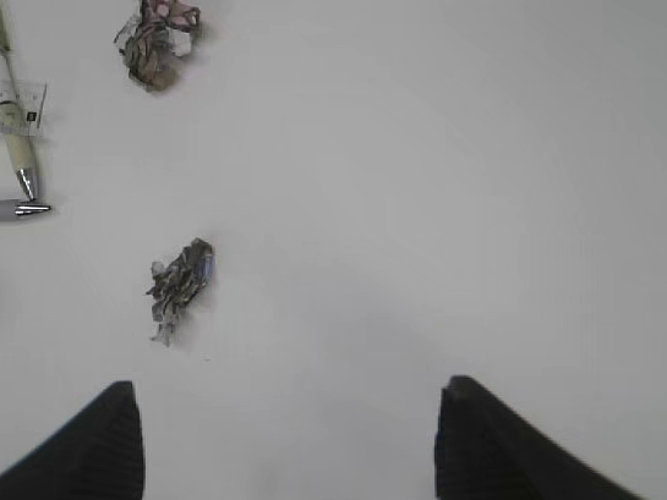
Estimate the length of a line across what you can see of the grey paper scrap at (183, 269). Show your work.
True size ≈ 4.6 cm
Opposite edges: (152, 316), (204, 240)
Size in pixels = √((204 - 152)² + (316 - 240)²) = 92 px
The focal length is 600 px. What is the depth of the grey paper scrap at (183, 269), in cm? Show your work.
Depth = focal length × true size / size in pixels = 600 × 4.6 / 92 = 30.0 cm
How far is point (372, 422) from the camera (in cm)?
29.1
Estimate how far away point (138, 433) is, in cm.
11.7
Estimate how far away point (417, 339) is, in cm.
29.4
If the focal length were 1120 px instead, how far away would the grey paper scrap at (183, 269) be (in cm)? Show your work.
Depth = focal length × true size / size in pixels = 1120 × 4.6 / 92 = 56.0 cm
